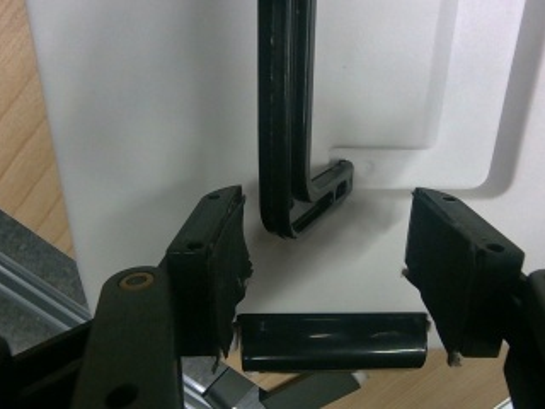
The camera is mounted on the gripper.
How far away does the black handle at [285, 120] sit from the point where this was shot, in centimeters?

6.9

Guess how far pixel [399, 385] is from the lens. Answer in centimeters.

17.7

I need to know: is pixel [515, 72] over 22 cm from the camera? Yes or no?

no

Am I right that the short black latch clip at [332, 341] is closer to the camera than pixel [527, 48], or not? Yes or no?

no

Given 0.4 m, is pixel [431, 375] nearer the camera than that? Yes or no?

yes

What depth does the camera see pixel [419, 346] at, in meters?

0.133

